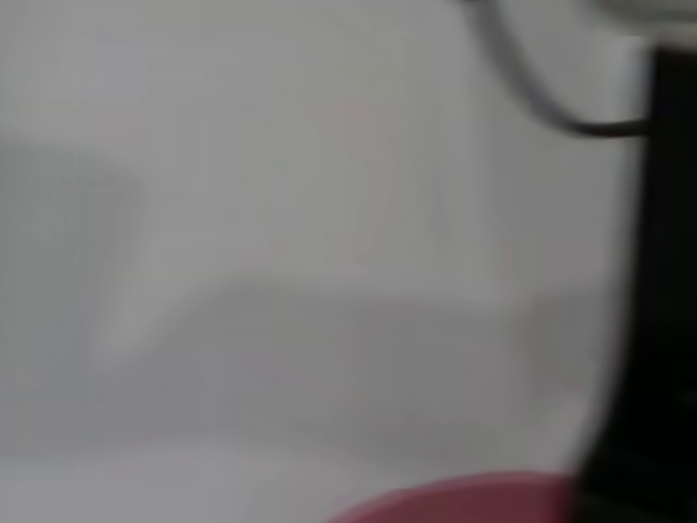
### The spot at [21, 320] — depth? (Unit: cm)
39.9

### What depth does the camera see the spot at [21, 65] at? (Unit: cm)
46.5

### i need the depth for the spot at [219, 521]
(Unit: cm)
37.1

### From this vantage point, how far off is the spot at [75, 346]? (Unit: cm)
39.7

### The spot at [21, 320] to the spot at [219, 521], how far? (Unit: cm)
9.5

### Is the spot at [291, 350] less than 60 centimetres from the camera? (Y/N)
Y

